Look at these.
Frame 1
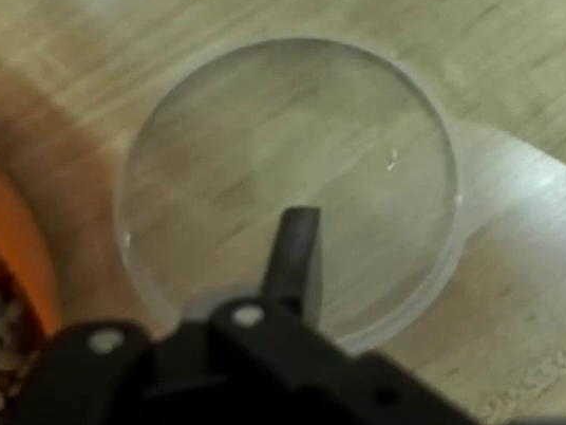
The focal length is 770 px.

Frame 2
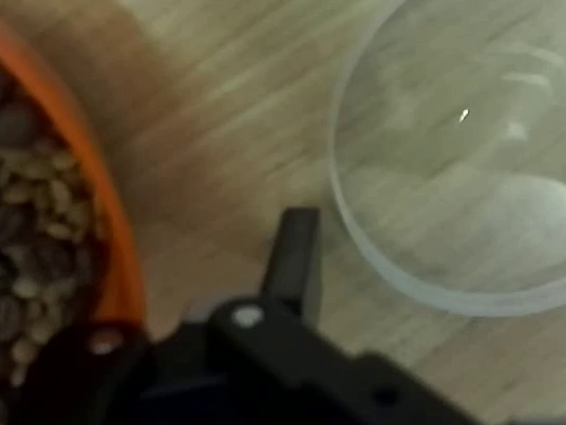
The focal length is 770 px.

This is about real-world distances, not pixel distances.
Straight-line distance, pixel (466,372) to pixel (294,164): 6 centimeters.
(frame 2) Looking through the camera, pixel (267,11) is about 14 centimeters away.
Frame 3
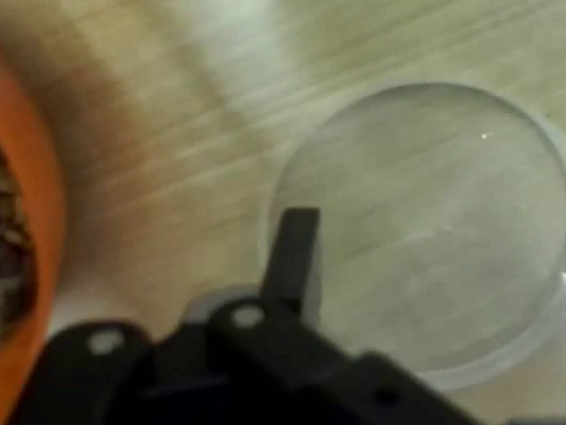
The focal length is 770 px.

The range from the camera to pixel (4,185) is 18 centimeters.
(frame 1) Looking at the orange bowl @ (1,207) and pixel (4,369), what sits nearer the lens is the orange bowl @ (1,207).
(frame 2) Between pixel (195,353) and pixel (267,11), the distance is 6 centimeters.
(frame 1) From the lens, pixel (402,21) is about 16 centimeters away.
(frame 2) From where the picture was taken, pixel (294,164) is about 16 centimeters away.
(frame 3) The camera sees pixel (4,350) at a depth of 19 centimeters.
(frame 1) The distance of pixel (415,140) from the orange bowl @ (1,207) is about 8 centimeters.
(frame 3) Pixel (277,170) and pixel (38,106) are 6 centimeters apart.
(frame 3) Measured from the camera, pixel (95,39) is 18 centimeters away.
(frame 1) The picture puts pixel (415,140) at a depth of 17 centimeters.
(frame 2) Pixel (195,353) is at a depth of 12 centimeters.
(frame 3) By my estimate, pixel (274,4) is 17 centimeters from the camera.
